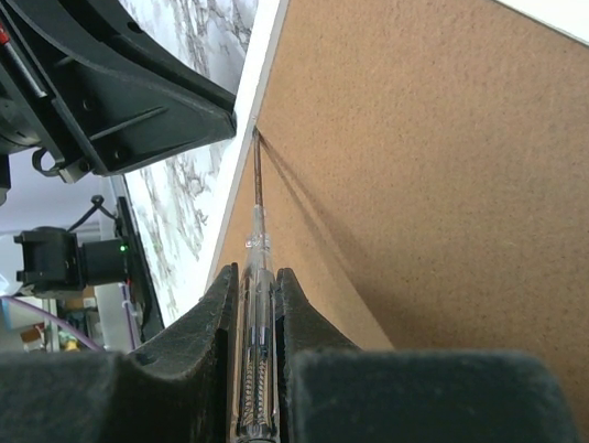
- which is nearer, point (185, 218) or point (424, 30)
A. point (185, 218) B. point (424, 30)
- B
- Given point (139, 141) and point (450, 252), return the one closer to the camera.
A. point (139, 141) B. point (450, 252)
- B
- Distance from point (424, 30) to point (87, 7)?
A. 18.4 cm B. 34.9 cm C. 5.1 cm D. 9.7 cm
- A
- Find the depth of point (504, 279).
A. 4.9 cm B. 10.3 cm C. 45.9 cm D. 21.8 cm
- B
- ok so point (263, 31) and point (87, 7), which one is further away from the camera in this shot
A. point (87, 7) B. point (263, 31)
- A
